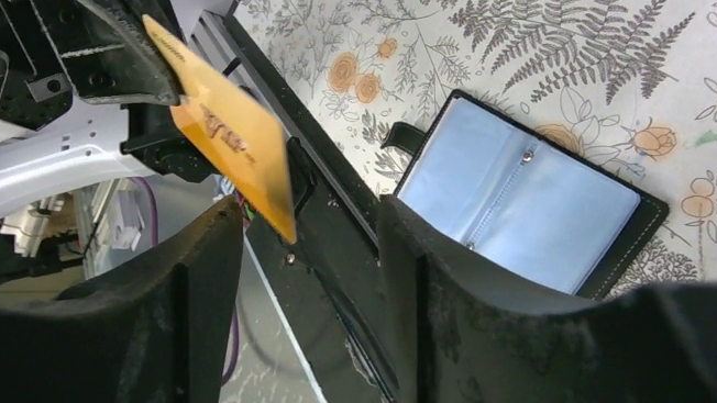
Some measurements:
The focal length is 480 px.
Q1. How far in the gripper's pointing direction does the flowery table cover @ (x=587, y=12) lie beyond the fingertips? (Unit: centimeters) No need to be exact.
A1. 17 cm in the pointing direction.

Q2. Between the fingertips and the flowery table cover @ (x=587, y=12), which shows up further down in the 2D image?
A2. The fingertips are further down in the 2D image.

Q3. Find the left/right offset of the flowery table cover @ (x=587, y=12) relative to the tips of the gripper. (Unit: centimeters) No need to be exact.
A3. Roughly 17 cm right for the flowery table cover @ (x=587, y=12).

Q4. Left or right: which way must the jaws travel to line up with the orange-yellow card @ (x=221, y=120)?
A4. Left for the orange-yellow card @ (x=221, y=120).

